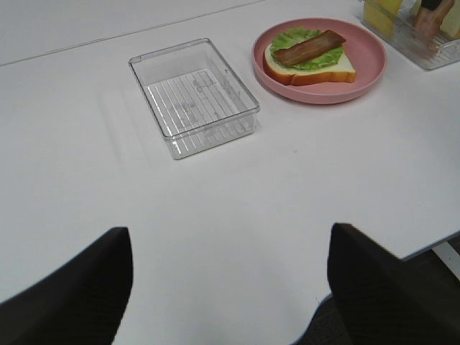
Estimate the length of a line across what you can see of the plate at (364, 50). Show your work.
Physical size ≈ 20.3 cm
Opposite edges: (253, 61), (385, 61)
Size in pixels = 385 − 253 = 132 px
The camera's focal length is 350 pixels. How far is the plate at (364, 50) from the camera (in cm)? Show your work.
Depth = focal length × physical size ÷ size in pixels = 350 × 20.3 ÷ 132 = 53.8 cm
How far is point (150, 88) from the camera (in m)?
0.573
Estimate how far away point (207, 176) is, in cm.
45.2
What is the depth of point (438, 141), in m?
0.477
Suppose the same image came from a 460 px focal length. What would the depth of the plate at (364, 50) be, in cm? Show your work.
Depth = focal length × physical size ÷ size in pixels = 460 × 20.3 ÷ 132 = 70.7 cm
